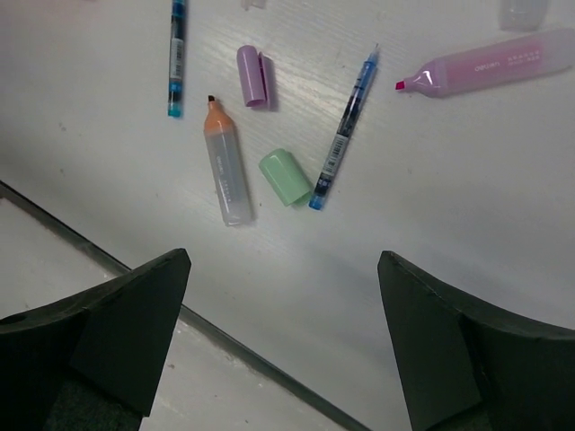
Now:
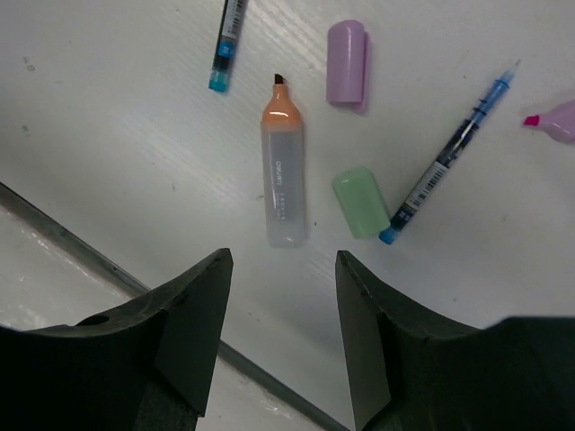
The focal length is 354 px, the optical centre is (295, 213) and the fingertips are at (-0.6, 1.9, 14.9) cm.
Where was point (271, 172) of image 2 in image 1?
[215, 166]
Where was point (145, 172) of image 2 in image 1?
[137, 187]
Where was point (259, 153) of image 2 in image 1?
[207, 154]
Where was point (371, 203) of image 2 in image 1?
[290, 174]
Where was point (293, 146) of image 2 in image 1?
[228, 144]
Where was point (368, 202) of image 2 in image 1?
[287, 174]
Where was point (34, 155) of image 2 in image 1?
[68, 189]
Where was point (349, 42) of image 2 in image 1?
[245, 59]
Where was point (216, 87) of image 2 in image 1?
[173, 114]
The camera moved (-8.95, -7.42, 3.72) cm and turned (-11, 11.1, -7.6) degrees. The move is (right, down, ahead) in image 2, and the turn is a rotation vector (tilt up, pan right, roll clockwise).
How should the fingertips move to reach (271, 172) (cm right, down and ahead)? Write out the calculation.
In image 1: (215, 166)
Lens distortion: small
Corrected for the turn = (215, 166) rotated by (11, -11.1, 7.6) degrees = (145, 72)
Shift in x = 145 - 271 = -126 px
Pixels from centre = 145 - 295 = -150 px
Depth = (focal length · move right - pixels from centre · move ahead) / shift = (354 · (-8.95) - (-150) · 3.72) / (-126) = (-3168.3 - (-558)) / (-126) = -2610.3 / (-126) = 20.7 cm
Right of the camera = (x - centre x) · depth / focal length = (271 - 295) · 20.7 / 354 = -1.4 cm
Down from the camera = (y - centre y) · depth / focal length = (172 - 213) · 20.7 / 354 = -2.4 cm
From the fingertips = (right, down, depth) - fingertips = (-1.4, -2.4, 20.7) - (-0.6, 1.9, 14.9) = (-0.8, -4.3, 5.8) cm
Is that point where the fingertips would close? no
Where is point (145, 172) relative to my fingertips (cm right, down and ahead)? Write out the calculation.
In image 1: (137, 187)
Lens distortion: small
Corrected for the turn = (137, 187) rotated by (11, -11.1, 7.6) degrees = (47, 80)
Shift in x = 47 - 145 = -98 px
Pixels from centre = 47 - 295 = -248 px
Depth = (focal length · move right - pixels from centre · move ahead) / shift = (354 · (-8.95) - (-248) · 3.72) / (-98) = (-3168.3 - (-922.56)) / (-98) = -2245.74 / (-98) = 22.9 cm
Right of the camera = (x - centre x) · depth / focal length = (145 - 295) · 22.9 / 354 = -9.7 cm
Down from the camera = (y - centre y) · depth / focal length = (172 - 213) · 22.9 / 354 = -2.7 cm
From the fingertips = (right, down, depth) - fingertips = (-9.7, -2.7, 22.9) - (-0.6, 1.9, 14.9) = (-9.1, -4.6, 8.0) cm
Is that point where the fingertips would close? no
